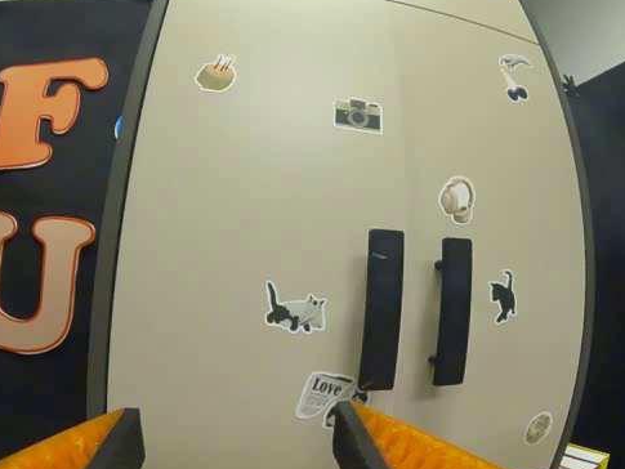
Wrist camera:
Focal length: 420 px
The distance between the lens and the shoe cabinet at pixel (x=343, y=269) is 14 in.
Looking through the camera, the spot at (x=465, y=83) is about 16 in away.
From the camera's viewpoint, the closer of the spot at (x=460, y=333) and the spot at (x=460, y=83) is the spot at (x=460, y=333).
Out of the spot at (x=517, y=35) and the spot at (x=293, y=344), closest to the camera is the spot at (x=293, y=344).
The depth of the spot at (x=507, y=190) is 16 in.
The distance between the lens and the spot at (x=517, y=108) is 17 in.
